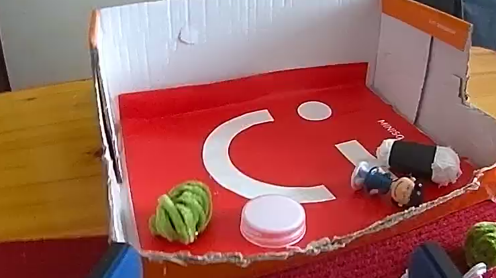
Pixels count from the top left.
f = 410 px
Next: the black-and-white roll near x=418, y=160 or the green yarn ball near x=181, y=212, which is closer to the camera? The green yarn ball is in front.
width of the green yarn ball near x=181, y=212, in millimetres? I'd say 33 mm.
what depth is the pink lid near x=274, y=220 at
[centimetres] It's about 23.9 cm away.
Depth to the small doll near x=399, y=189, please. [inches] I'd estimate 10.3 in.
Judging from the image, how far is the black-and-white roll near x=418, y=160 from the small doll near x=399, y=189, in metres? About 0.041 m apart.
